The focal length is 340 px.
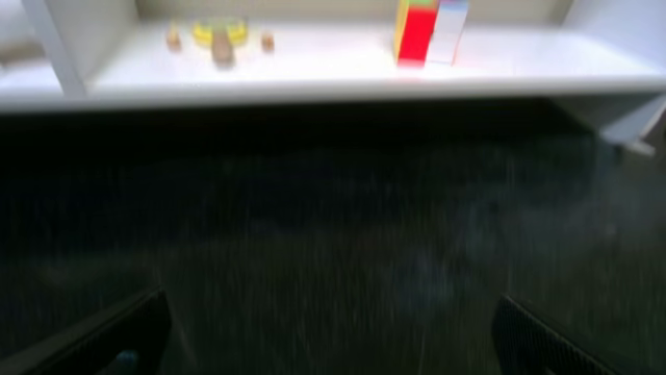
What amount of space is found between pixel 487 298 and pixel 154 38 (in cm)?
36.2

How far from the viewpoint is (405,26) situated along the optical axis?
28.6 centimetres

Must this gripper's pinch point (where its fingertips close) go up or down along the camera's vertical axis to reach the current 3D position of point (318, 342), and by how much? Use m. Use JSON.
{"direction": "down", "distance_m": 0.059}

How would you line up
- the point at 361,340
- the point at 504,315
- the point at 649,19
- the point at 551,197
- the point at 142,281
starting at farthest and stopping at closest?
the point at 649,19
the point at 551,197
the point at 142,281
the point at 361,340
the point at 504,315

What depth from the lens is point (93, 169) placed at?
1.017 feet

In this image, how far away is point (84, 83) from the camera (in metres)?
0.237

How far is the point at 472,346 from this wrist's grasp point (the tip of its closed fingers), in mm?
148

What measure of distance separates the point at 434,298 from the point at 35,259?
0.895 ft

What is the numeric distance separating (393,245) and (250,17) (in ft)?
1.017

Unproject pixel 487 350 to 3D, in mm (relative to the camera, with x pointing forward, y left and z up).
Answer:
(202, -93, -95)

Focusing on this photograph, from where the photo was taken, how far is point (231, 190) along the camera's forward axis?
299 mm

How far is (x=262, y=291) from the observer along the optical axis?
0.225 metres

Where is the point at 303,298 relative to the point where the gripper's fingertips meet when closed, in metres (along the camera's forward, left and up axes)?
(0.123, 0.018, -0.040)

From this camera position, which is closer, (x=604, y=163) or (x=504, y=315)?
(x=504, y=315)

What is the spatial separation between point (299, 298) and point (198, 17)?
13.17 inches

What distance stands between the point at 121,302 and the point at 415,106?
38.1cm

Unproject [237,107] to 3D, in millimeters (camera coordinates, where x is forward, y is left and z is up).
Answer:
(415, 114, 101)

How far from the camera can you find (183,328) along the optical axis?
0.661 feet

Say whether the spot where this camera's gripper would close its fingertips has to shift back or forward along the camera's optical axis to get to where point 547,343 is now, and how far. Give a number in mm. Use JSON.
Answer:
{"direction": "back", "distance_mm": 25}

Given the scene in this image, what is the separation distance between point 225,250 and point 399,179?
171mm

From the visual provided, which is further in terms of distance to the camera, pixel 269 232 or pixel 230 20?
pixel 230 20

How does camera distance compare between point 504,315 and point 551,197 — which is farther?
point 551,197

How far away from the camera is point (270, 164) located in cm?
33.2

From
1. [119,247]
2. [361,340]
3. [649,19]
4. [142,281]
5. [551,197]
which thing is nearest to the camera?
[361,340]

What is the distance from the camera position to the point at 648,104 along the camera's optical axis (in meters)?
0.366

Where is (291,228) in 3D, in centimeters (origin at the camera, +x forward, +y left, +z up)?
(26.9, 3.1, -3.0)

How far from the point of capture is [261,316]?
21.1 centimetres
